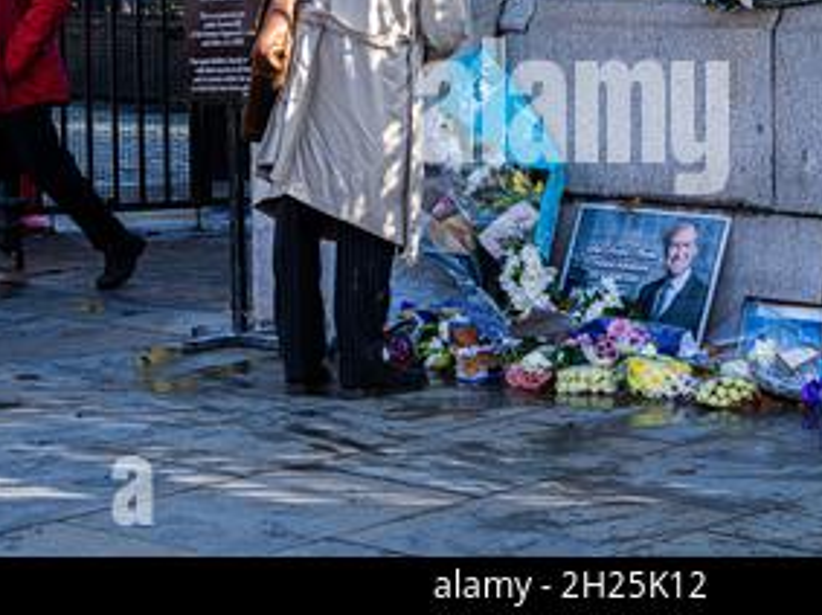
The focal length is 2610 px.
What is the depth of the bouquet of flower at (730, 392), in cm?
856.2
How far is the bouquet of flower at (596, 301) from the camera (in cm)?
928.1
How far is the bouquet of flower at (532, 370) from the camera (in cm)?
890.6
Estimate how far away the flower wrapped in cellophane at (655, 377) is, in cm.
871.9
